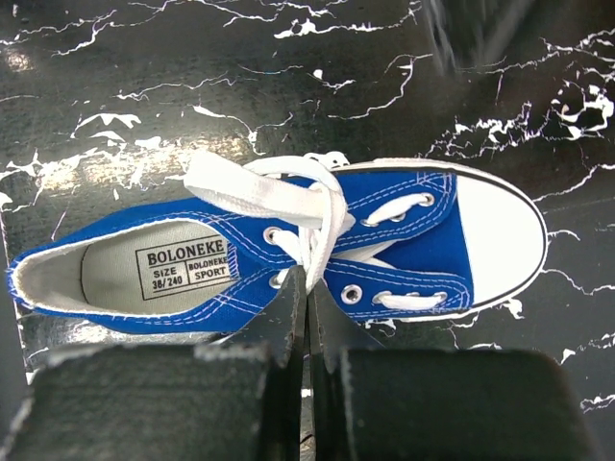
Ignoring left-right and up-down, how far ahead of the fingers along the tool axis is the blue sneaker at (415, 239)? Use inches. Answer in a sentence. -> For the fingertips to be even with the blue sneaker at (415, 239), the arm must advance 1.5 in.
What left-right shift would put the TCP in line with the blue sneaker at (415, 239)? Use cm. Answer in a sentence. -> To be in line with the blue sneaker at (415, 239), the fingertips should slide 5.5 cm to the right.
